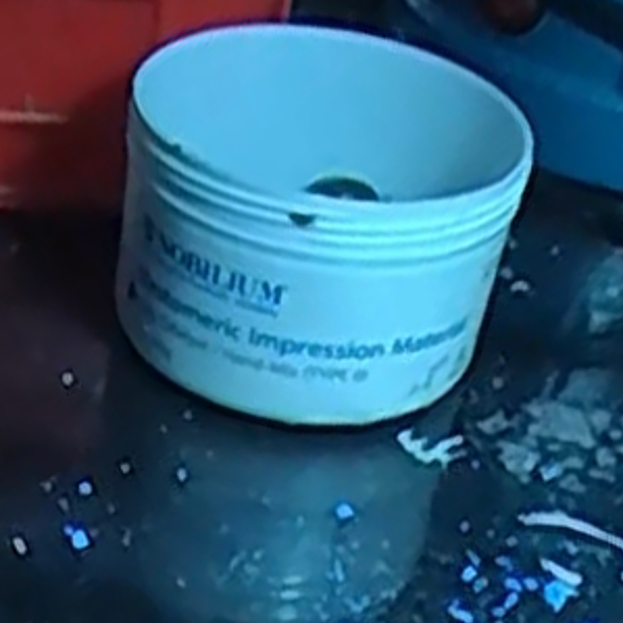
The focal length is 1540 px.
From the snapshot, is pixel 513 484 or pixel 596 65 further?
pixel 596 65

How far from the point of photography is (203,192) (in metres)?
0.335

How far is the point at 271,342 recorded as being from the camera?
34.5 centimetres

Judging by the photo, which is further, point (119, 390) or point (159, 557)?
point (119, 390)

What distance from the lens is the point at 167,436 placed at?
0.350 m

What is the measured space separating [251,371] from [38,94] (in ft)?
0.342

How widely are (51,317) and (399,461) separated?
0.094m

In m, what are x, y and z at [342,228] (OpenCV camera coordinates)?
(0.007, -0.018, 0.335)

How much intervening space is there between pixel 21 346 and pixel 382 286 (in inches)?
3.60

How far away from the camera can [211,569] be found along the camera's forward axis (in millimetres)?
315

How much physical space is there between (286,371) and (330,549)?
0.044m

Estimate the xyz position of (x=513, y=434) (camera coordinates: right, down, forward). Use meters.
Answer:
(0.048, 0.029, 0.372)

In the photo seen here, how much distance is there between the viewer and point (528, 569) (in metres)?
0.332

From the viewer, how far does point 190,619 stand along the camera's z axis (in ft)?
0.992

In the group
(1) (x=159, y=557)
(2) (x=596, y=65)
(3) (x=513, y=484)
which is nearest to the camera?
(1) (x=159, y=557)

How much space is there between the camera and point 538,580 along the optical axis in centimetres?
32.9

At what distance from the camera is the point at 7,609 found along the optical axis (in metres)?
0.299

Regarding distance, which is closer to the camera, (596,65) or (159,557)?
(159,557)

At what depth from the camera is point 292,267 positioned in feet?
1.102

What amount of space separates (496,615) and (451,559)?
0.018 m

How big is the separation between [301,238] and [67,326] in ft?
0.251

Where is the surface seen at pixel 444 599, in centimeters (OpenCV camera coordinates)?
(2.8, 5.9, 31.9)

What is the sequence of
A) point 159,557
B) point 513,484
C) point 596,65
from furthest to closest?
1. point 596,65
2. point 513,484
3. point 159,557
